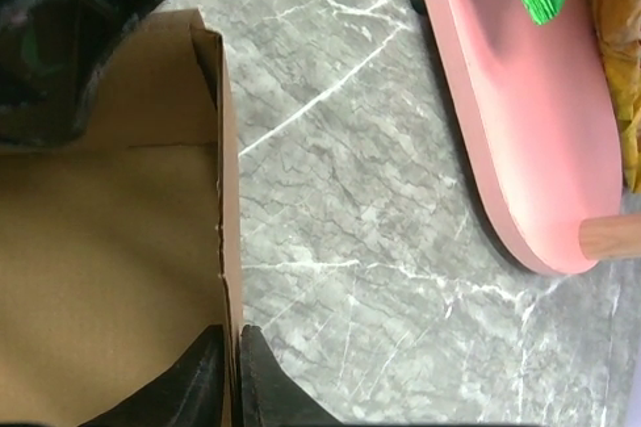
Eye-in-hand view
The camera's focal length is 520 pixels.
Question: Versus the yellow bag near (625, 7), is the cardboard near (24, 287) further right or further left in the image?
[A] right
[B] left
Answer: [B]

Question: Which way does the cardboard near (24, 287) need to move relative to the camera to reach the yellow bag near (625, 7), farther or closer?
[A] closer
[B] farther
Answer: [B]

